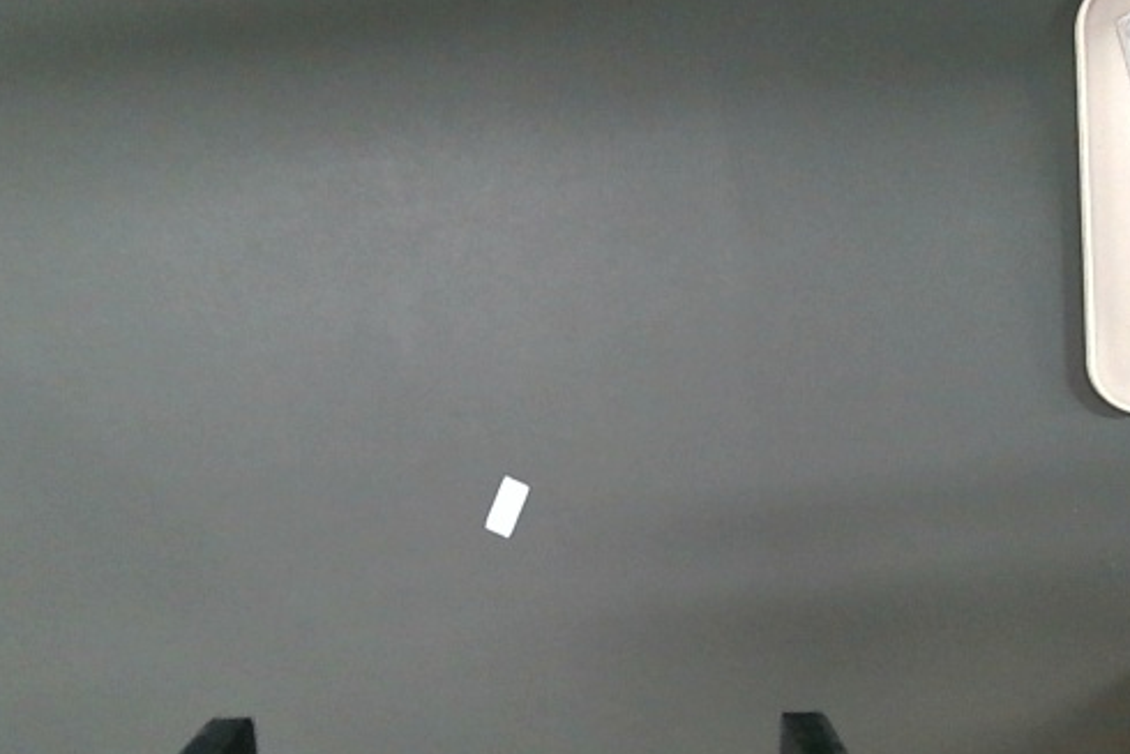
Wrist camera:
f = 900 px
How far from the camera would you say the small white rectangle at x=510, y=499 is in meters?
0.57 metres.
